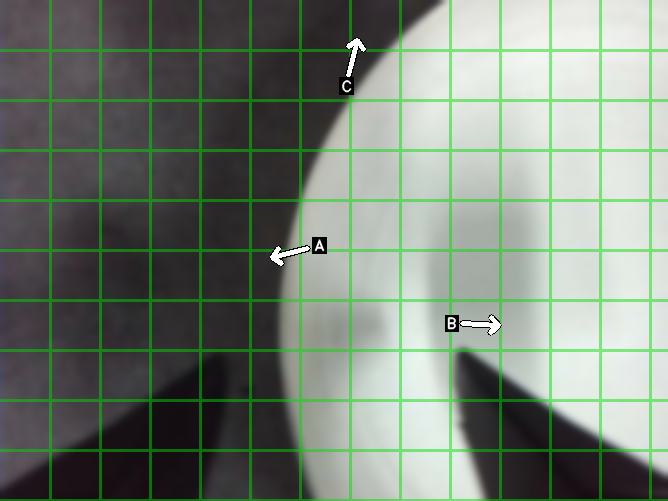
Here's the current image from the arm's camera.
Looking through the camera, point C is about 14 centimetres away.
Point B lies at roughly 15 centimetres from the camera.
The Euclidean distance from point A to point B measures 7 centimetres.
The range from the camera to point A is 14 centimetres.
